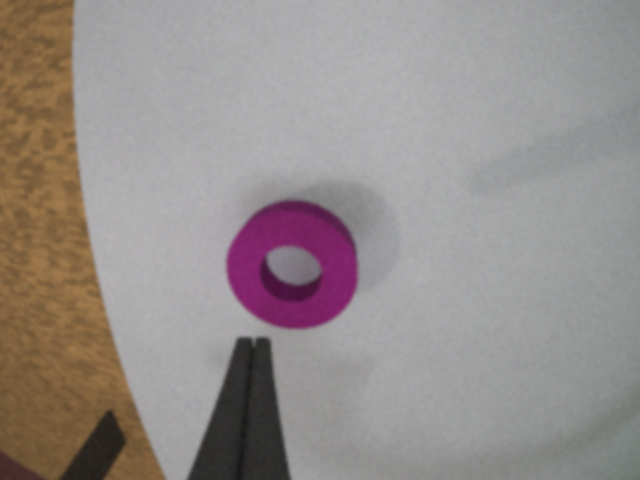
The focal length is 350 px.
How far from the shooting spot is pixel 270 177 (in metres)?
0.18

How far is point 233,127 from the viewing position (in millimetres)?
167

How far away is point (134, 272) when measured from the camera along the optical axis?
206mm

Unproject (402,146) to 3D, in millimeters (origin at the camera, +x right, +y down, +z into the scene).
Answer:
(41, -45, 165)

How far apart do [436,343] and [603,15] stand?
0.22m

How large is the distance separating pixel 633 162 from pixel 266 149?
0.22 metres

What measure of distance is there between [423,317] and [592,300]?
0.416ft

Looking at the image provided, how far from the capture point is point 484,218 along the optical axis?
6.90 inches

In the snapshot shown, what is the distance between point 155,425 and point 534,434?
1.146 feet

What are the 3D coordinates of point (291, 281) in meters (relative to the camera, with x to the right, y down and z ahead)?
(-0.016, 0.024, 0.198)

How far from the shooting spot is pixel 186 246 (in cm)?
19.5

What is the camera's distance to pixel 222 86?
0.16 meters

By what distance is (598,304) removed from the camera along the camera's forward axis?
0.19m

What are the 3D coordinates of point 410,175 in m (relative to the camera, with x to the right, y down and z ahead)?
(0.045, -0.032, 0.170)

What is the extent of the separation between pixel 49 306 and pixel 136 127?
190.4 cm

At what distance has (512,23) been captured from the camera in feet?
0.44

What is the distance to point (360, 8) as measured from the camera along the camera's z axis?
5.51 inches
